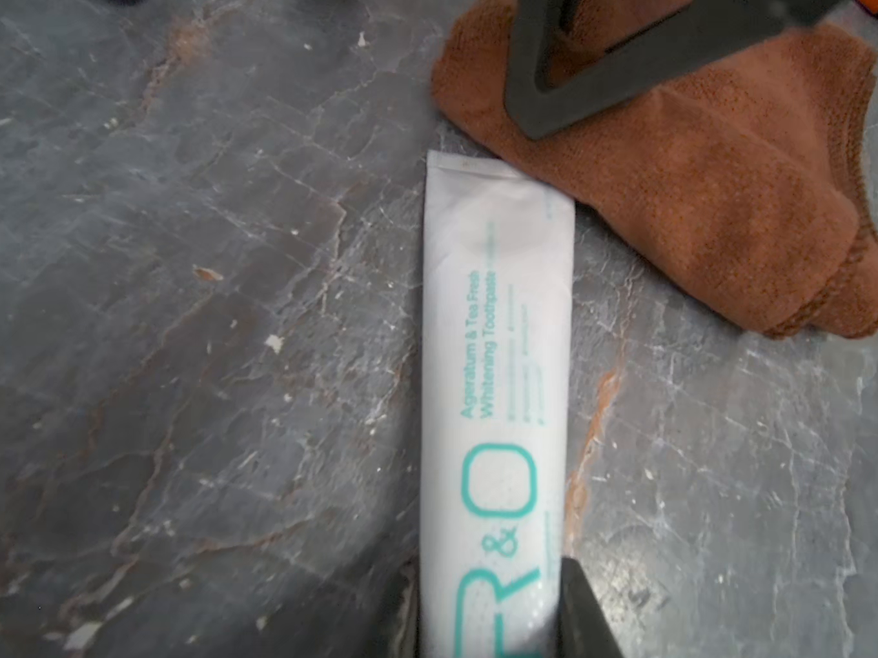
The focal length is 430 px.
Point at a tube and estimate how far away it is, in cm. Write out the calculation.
Pixel: (498, 349)
Endpoints: (421, 449), (565, 451)
Size in the image = sqrt((565 - 421)^2 + (451 - 449)^2) = 144 px
True size ≈ 3.3 cm
Depth = focal length * true size / size in the image = 430 * 3.3 / 144 = 9.9 cm
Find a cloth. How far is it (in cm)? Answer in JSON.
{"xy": [699, 196], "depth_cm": 13.2}
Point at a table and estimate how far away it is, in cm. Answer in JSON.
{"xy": [129, 309], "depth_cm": 10.4}
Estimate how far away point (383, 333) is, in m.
0.117
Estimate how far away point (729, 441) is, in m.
0.131
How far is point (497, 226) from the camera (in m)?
0.120
